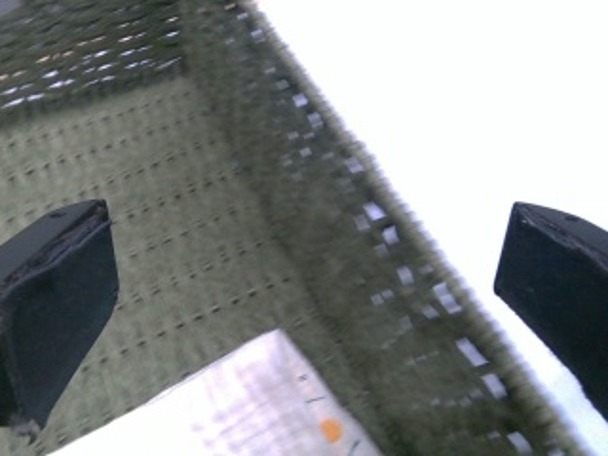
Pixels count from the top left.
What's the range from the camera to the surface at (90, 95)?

11.0 inches

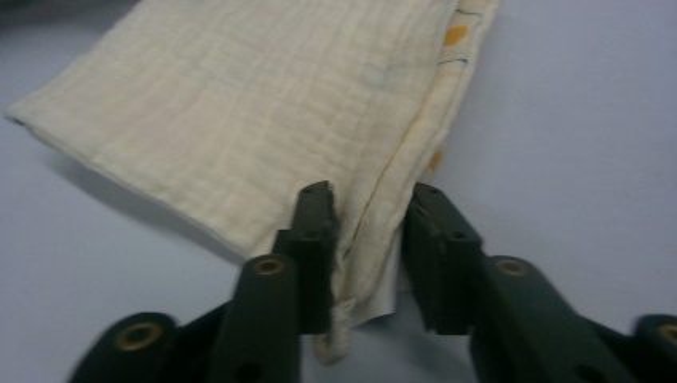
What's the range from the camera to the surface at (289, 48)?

6.4 inches

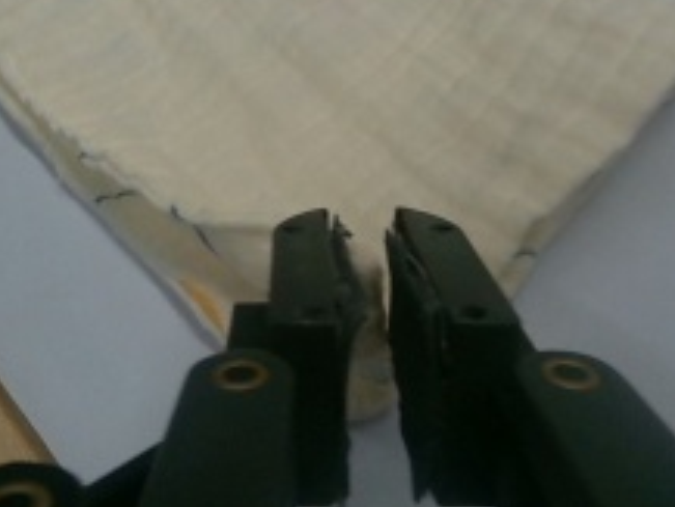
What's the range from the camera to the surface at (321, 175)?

6.3 inches

